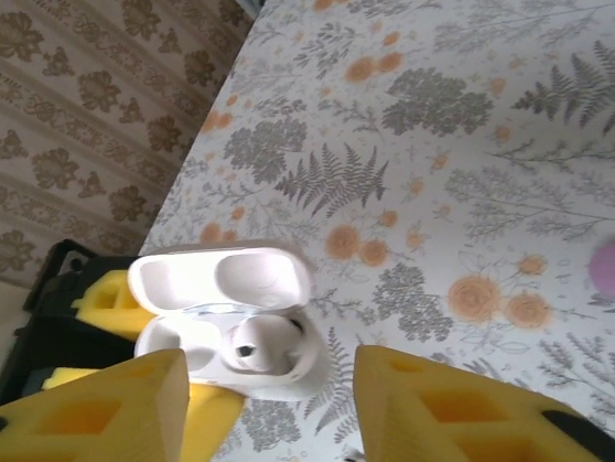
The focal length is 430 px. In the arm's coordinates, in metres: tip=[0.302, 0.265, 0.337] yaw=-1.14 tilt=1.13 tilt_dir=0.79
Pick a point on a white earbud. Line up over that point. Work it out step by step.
White earbud: at (263, 345)
Going straight down, the gripper lands at: (535, 439)
Gap right in the image ≈ -0.014 m
Gap up in the image ≈ 0.010 m
Image right, in the arm's axes = (cos(yaw), sin(yaw)) = (cos(-1.14), sin(-1.14)) = (0.418, -0.909)
Image up, in the arm's axes = (-sin(yaw), cos(yaw)) = (0.909, 0.418)
Move = gap right × image right + gap up × image up = -0.014 × (0.418, -0.909) + 0.010 × (0.909, 0.418) = (0.003, 0.017) m
Goal = tip + move = (0.302, 0.265) + (0.003, 0.017) = (0.305, 0.282) m
Length of the move = √(0.003² + 0.017²) = 0.017 m
Lined up already (within 0.02 m)? 0.017 < 0.02, so yes
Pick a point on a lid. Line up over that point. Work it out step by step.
Lid: at (258, 277)
Going straight down, the gripper lands at: (535, 439)
Gap right in the image ≈ -0.012 m
Gap up in the image ≈ 0.027 m
Image right, in the arm's axes = (cos(yaw), sin(yaw)) = (cos(-1.14), sin(-1.14)) = (0.418, -0.909)
Image up, in the arm's axes = (-sin(yaw), cos(yaw)) = (0.909, 0.418)
Move = gap right × image right + gap up × image up = -0.012 × (0.418, -0.909) + 0.027 × (0.909, 0.418) = (0.020, 0.022) m
Goal = tip + move = (0.302, 0.265) + (0.020, 0.022) = (0.322, 0.287) m
Length of the move = √(0.020² + 0.022²) = 0.030 m
Lined up already (within 0.02 m)? 0.030 ≥ 0.02, so no
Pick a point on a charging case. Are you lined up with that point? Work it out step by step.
Charging case: at (200, 290)
Going straight down, the gripper lands at: (535, 439)
Gap right in the image ≈ -0.031 m
Gap up in the image ≈ 0.028 m
Image right, in the arm's axes = (cos(yaw), sin(yaw)) = (cos(-1.14), sin(-1.14)) = (0.418, -0.909)
Image up, in the arm's axes = (-sin(yaw), cos(yaw)) = (0.909, 0.418)
Move = gap right × image right + gap up × image up = -0.031 × (0.418, -0.909) + 0.028 × (0.909, 0.418) = (0.012, 0.040) m
Goal = tip + move = (0.302, 0.265) + (0.012, 0.040) = (0.314, 0.305) m
Length of the move = √(0.012² + 0.040²) = 0.042 m
Lined up (within 0.02 m)? 0.042 ≥ 0.02, so no
